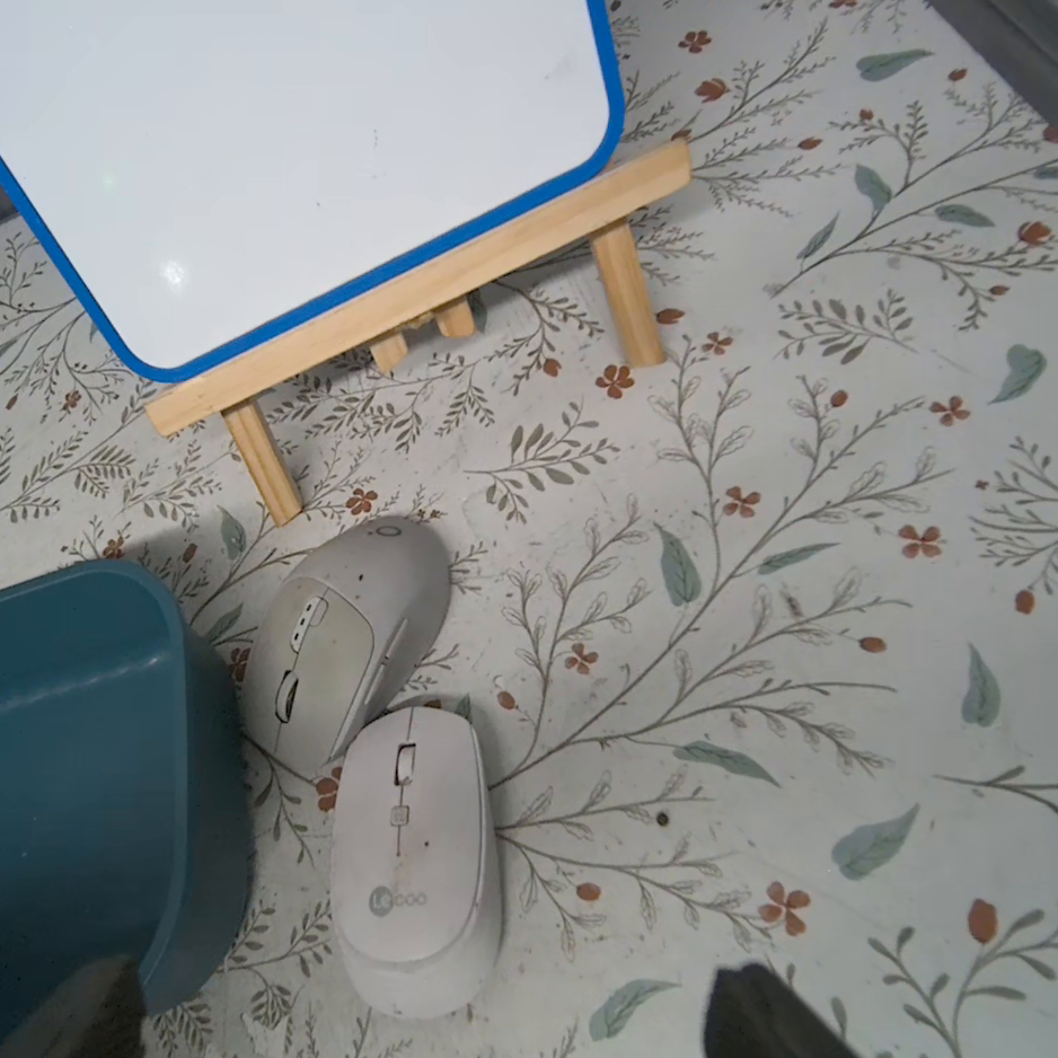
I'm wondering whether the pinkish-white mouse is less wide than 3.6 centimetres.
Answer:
No
